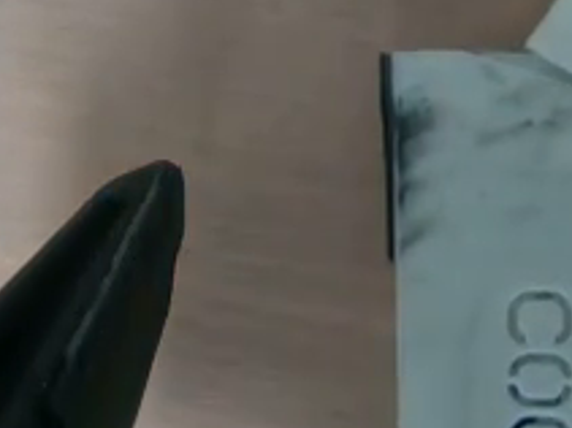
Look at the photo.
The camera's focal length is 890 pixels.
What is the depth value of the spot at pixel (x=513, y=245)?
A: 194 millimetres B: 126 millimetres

B

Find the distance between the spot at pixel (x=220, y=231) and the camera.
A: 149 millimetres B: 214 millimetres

A

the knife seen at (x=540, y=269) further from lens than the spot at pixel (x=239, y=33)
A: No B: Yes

A

